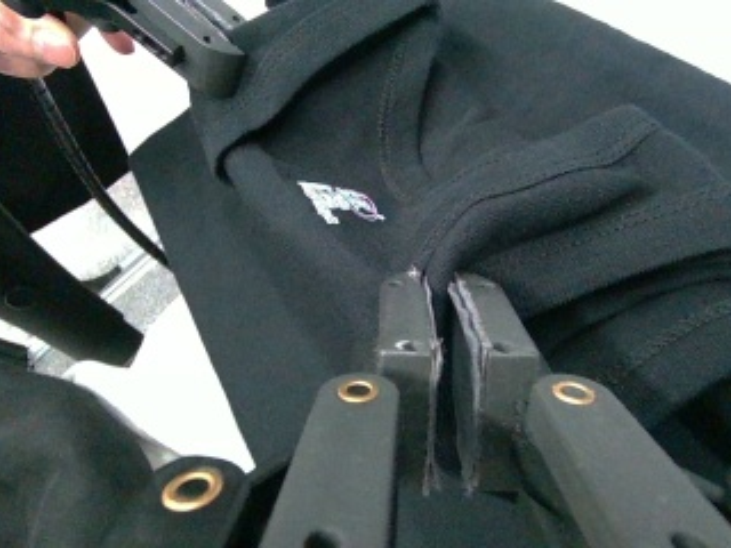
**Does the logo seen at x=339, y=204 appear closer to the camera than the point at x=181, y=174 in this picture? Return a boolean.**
true

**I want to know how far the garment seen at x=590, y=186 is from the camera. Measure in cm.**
roughly 9.6 centimeters

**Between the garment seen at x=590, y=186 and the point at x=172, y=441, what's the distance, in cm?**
roughly 25.5 centimeters

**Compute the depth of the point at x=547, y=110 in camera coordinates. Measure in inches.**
roughly 7.0 inches

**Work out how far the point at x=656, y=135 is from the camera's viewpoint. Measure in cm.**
roughly 10.2 centimeters

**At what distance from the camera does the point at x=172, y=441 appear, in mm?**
roughly 273 millimeters

